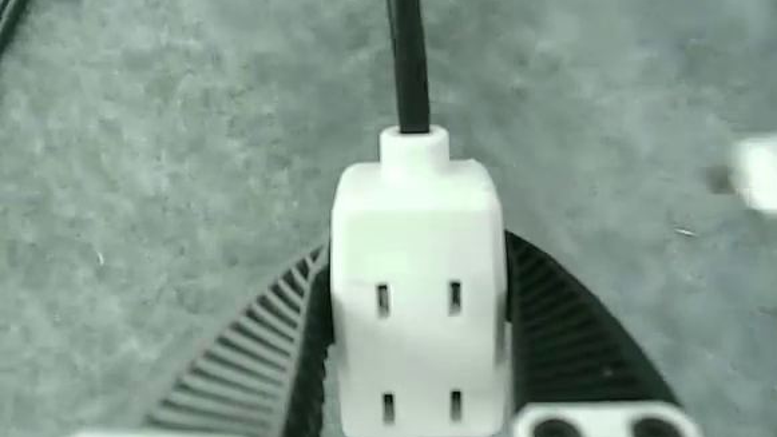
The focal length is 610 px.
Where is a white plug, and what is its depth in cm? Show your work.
Location: (417, 245)
Endpoints: (332, 287), (506, 282)
Size in pixels = √((506 - 332)² + (287 - 282)²) = 174 px
Physical size ≈ 2.7 cm
Distance from the camera = focal length · physical size / size in pixels = 610 · 2.7 / 174 = 9.5 cm
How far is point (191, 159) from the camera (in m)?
0.14
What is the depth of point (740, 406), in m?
0.17
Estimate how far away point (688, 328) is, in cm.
16.5
